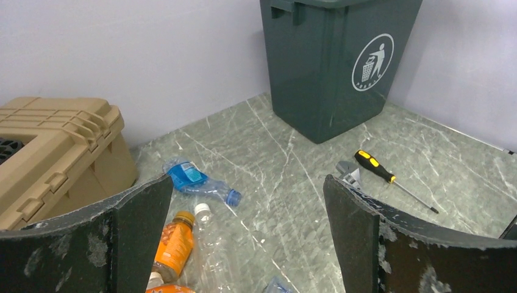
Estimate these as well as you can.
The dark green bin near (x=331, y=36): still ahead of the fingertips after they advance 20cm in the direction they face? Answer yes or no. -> yes
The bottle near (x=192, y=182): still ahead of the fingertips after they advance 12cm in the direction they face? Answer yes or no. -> yes
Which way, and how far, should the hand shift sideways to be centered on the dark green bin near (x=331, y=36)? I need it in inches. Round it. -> It comes to 5in right.
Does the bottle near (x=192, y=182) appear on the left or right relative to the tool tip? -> Easy: left.
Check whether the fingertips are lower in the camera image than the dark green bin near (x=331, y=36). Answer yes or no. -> Yes.
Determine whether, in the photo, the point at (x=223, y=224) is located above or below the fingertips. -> The point at (x=223, y=224) appears below the fingertips in the photo.
